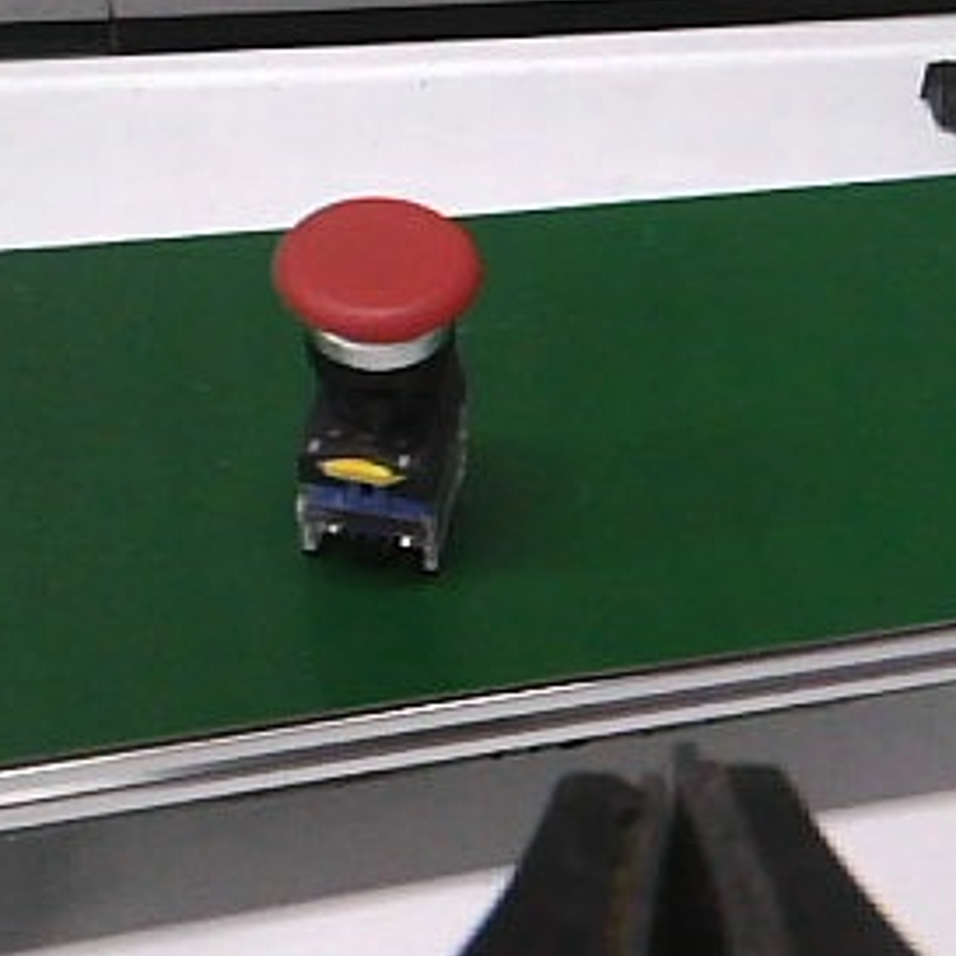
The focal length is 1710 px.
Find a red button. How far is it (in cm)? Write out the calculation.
Location: (383, 271)
Edge pixels: (274, 269), (478, 269)
Size in the image = 478 - 274 = 204 px
True size ≈ 3.8 cm
Depth = focal length * true size / size in the image = 1710 * 3.8 / 204 = 31.9 cm
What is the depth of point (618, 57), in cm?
61.5
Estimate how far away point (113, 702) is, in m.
0.34
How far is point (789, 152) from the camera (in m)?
0.59
